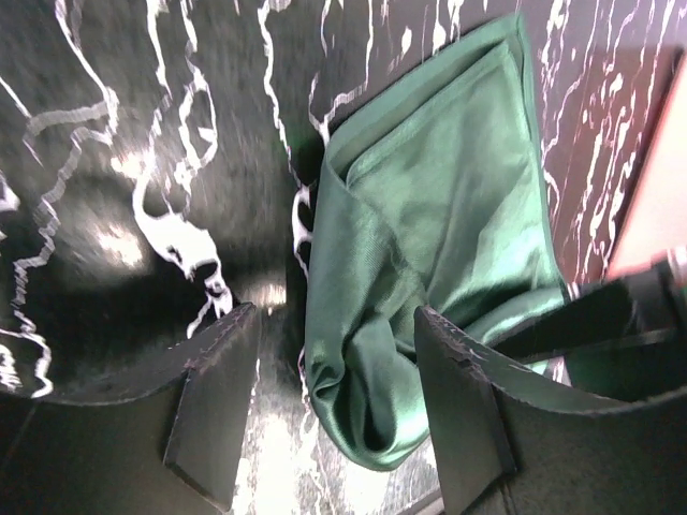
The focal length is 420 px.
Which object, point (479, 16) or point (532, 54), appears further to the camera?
point (532, 54)

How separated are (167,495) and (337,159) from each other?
0.124 metres

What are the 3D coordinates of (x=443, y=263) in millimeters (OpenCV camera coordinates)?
(52, 1, 222)

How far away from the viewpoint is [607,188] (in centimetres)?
35.1

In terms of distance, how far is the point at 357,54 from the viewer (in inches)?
6.24

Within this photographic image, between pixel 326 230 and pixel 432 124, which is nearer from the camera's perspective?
pixel 326 230

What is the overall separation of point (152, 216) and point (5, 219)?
0.035 m

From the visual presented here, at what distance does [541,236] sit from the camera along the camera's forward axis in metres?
0.271

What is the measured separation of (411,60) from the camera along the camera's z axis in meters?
0.177

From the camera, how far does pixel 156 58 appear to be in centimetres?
11.6

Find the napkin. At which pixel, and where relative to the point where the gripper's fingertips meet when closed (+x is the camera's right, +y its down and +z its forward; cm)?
(429, 215), offset (4.4, -4.2, 5.7)

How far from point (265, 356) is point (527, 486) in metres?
0.115

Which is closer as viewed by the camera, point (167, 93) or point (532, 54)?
point (167, 93)

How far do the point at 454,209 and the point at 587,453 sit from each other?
175 millimetres

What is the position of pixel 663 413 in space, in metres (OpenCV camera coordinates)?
(0.032, 0.015, 0.042)

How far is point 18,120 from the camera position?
0.328 feet

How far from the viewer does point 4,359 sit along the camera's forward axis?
109 mm

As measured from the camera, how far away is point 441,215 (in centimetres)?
21.2
